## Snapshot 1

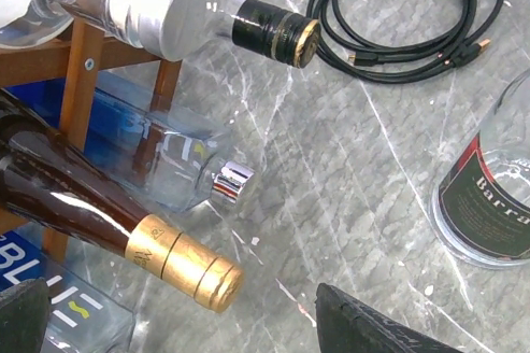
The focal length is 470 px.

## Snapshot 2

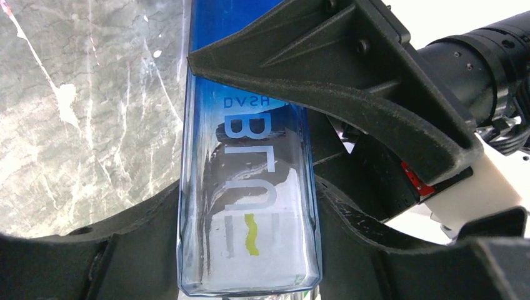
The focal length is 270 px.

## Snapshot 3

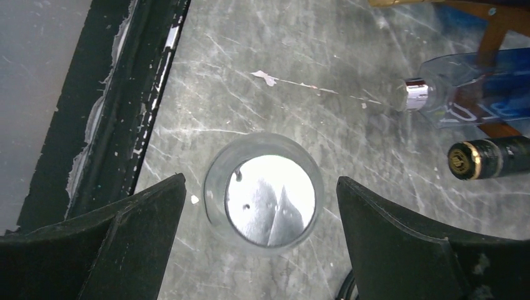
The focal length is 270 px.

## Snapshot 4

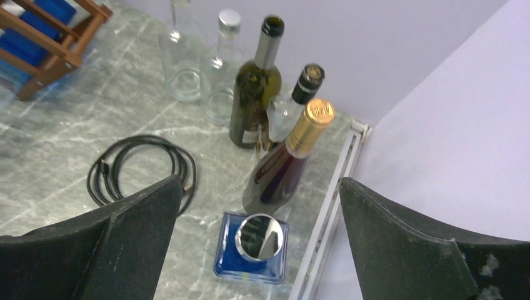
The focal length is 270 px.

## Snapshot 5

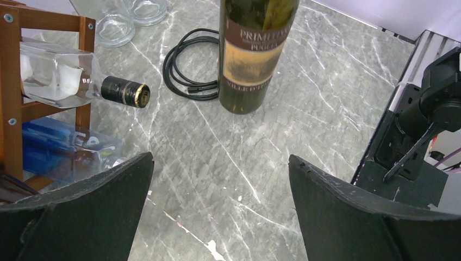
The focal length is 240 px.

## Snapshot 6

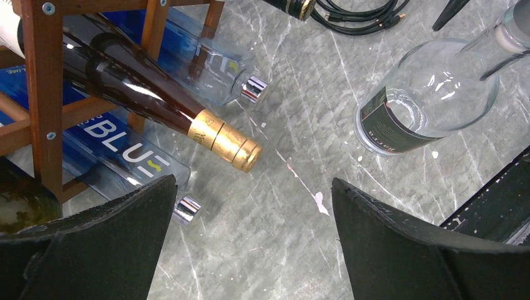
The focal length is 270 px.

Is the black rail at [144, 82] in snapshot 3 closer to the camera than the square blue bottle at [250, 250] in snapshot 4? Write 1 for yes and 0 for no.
0
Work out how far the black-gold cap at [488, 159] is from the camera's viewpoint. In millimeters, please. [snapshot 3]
185 mm
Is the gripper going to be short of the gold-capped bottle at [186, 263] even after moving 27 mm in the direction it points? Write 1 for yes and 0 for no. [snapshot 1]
1
